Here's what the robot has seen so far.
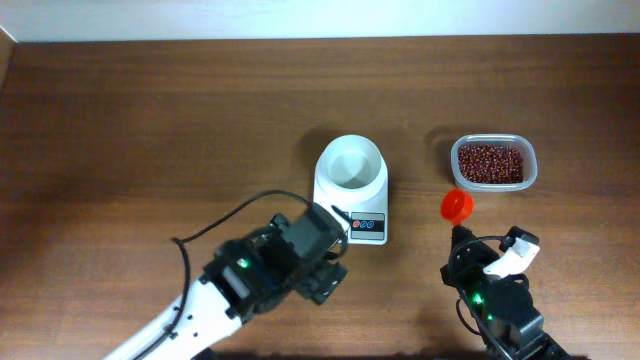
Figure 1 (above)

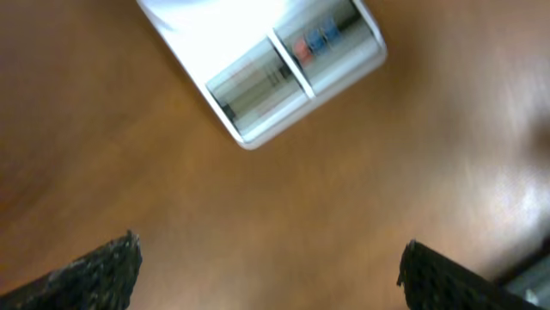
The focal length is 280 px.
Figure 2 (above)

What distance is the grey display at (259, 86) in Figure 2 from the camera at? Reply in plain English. About 23.9 cm from the camera.
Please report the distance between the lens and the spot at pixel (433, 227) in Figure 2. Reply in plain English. About 24.5 cm from the camera.
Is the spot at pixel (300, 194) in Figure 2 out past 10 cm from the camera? Yes.
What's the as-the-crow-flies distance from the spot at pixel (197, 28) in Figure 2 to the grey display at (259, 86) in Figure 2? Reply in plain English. Around 6.8 cm, point to point.
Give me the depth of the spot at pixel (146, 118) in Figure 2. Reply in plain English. That's 26.8 cm.
